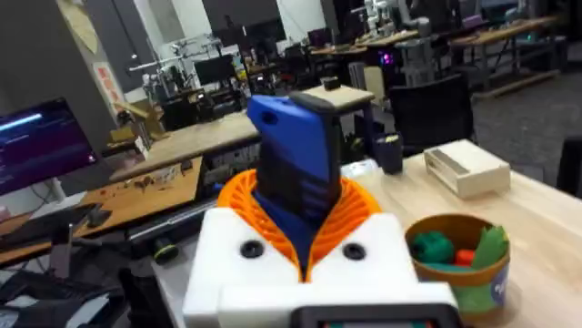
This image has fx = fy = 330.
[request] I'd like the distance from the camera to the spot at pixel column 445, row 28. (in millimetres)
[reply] Somewhere near 4086 millimetres.
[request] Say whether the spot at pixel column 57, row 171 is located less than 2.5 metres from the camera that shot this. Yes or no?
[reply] yes
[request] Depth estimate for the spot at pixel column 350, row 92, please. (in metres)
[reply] The camera is 2.611 metres from the spot at pixel column 350, row 92.
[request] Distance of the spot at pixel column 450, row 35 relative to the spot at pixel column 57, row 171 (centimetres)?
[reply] Around 422.4 centimetres, point to point.
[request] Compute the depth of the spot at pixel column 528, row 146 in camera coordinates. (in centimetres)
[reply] Approximately 262.5 centimetres.
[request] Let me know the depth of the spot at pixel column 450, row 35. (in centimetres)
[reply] Close to 407.1 centimetres.
